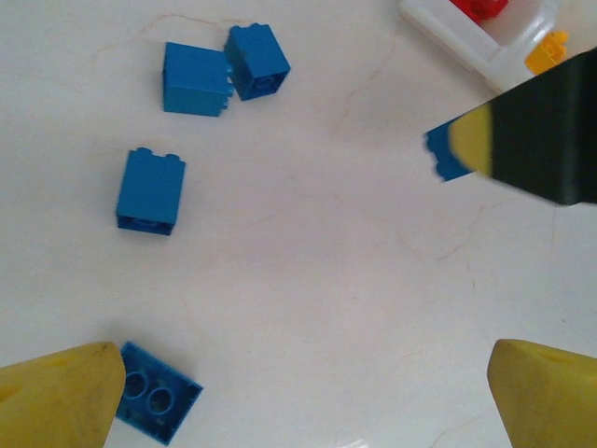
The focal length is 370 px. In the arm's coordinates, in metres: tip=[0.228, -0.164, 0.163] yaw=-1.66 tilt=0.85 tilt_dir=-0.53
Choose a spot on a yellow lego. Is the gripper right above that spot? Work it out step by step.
Yellow lego: at (548, 55)
Spot straight below the gripper: (199, 346)
Offset right in the image ~ 0.334 m
Offset up in the image ~ 0.289 m
Image right, in the arm's axes = (cos(yaw), sin(yaw)) = (cos(-1.66), sin(-1.66)) = (-0.089, -0.996)
Image up, in the arm's axes = (-sin(yaw), cos(yaw)) = (0.996, -0.089)
Move = offset right * image right + offset up * image up = 0.334 * (-0.089, -0.996) + 0.289 * (0.996, -0.089) = (0.258, -0.358) m
Target = tip + move = (0.228, -0.164) + (0.258, -0.358) = (0.486, -0.522) m
Length of the move = sqrt(0.258**2 + (-0.358)**2) = 0.441 m
Lined up (within 0.02 m)? 0.441 >= 0.02, so no
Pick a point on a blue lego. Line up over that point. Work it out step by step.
Blue lego: at (159, 399)
Spot straight below the gripper: (199, 346)
Offset right in the image ~ -0.022 m
Offset up in the image ~ -0.025 m
Image right, in the arm's axes = (cos(yaw), sin(yaw)) = (cos(-1.66), sin(-1.66)) = (-0.089, -0.996)
Image up, in the arm's axes = (-sin(yaw), cos(yaw)) = (0.996, -0.089)
Move = offset right * image right + offset up * image up = -0.022 * (-0.089, -0.996) + (-0.025) * (0.996, -0.089) = (-0.023, 0.024) m
Target = tip + move = (0.228, -0.164) + (-0.023, 0.024) = (0.205, -0.140) m
Length of the move = sqrt((-0.023)**2 + 0.024**2) = 0.033 m
Lined up to begin with (within 0.02 m)? 0.033 >= 0.02, so no
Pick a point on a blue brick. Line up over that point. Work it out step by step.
Blue brick: at (257, 61)
Spot straight below the gripper: (199, 346)
Offset right in the image ~ 0.019 m
Offset up in the image ~ 0.186 m
Image right, in the arm's axes = (cos(yaw), sin(yaw)) = (cos(-1.66), sin(-1.66)) = (-0.089, -0.996)
Image up, in the arm's axes = (-sin(yaw), cos(yaw)) = (0.996, -0.089)
Move = offset right * image right + offset up * image up = 0.019 * (-0.089, -0.996) + 0.186 * (0.996, -0.089) = (0.184, -0.035) m
Target = tip + move = (0.228, -0.164) + (0.184, -0.035) = (0.412, -0.199) m
Length of the move = sqrt(0.184**2 + (-0.035)**2) = 0.187 m
Lined up to begin with (within 0.02 m)? 0.187 >= 0.02, so no
